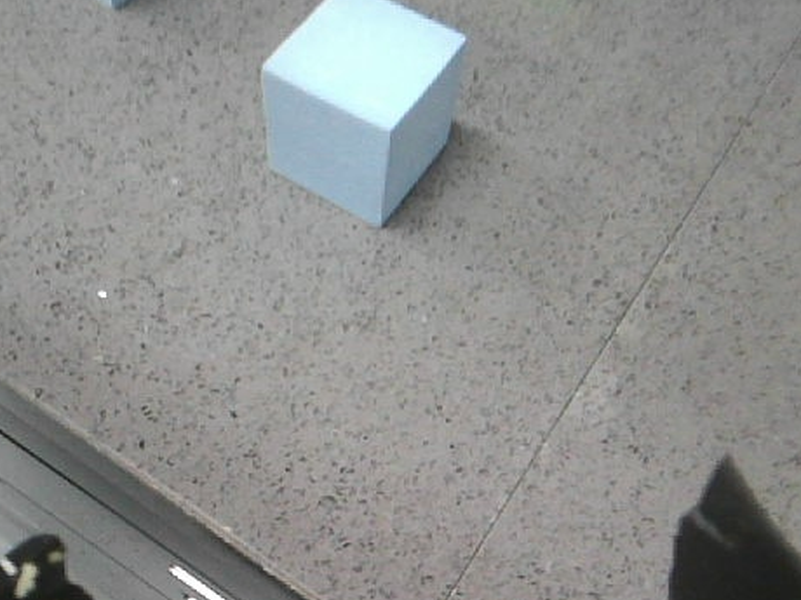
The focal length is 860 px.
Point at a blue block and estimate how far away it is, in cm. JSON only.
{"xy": [359, 89], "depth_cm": 32.4}
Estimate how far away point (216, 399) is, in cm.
32.6
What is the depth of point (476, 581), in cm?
29.8
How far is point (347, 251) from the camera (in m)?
0.362
